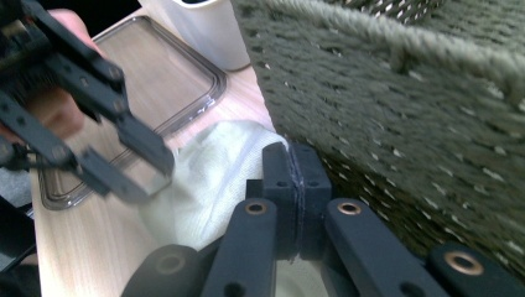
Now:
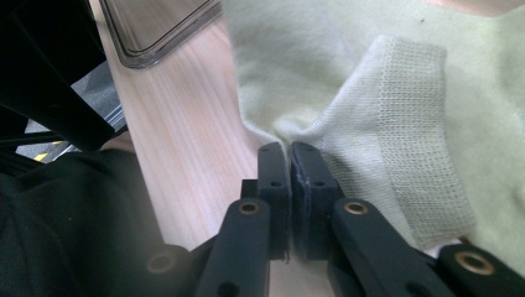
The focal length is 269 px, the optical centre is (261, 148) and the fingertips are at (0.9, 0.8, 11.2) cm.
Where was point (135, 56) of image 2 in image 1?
[57, 199]
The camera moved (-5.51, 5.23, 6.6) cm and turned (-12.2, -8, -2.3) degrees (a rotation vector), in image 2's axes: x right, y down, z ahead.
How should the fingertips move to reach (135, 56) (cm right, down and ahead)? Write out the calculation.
Match in image 1: (57, 199)
Lens distortion: small
With the camera's turn undone = (57, 199) rotated by (12.2, 8, 2.3) degrees = (112, 132)
Shift in y = 132 - 56 = 76 px
Pixels from centre = 132 - 148 = -16 px
Depth = (focal length · move down - pixels from centre · move ahead) / shift = (269 · 5.23 - (-16) · 6.6) / 76 = (1406.87 - (-105.6)) / 76 = 1512.47 / 76 = 19.9 cm
Right of the camera = (x - centre x) · depth / focal length = (135 - 261) · 19.9 / 269 = -9.3 cm
Down from the camera = (y - centre y) · depth / focal length = (56 - 148) · 19.9 / 269 = -6.8 cm
Offset = (right, down, depth) - fingertips = (-9.3, -6.8, 19.9) - (0.9, 0.8, 11.2) = (-10.2, -7.6, 8.7) cm
Between the fingers? no
